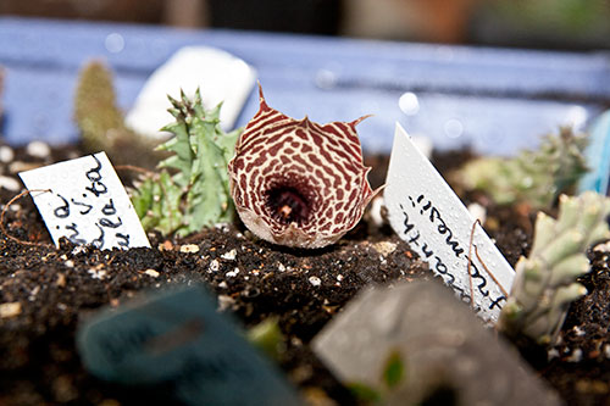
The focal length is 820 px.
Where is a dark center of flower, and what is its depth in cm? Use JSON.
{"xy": [288, 205], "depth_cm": 19.0}
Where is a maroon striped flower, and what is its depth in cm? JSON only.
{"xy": [299, 178], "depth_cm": 18.6}
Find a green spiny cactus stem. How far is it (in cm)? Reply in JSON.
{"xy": [189, 173], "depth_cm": 19.8}
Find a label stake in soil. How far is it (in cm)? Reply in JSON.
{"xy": [443, 229], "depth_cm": 17.9}
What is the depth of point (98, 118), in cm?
25.1
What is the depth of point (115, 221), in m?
0.181
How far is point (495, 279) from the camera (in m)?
0.171
